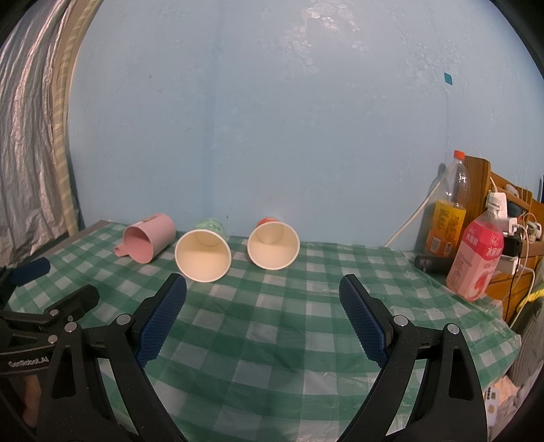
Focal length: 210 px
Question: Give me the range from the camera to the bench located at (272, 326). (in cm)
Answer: Around 23.1 cm.

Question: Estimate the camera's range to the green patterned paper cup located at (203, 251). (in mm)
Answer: The green patterned paper cup located at (203, 251) sits about 348 mm away.

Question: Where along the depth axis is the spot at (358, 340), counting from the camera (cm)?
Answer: 20.4 cm or so.

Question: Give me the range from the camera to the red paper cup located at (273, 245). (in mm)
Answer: Roughly 410 mm from the viewpoint.

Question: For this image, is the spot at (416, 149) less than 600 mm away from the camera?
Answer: Yep

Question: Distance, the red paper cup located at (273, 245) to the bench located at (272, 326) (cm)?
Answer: Just about 19.7 cm.

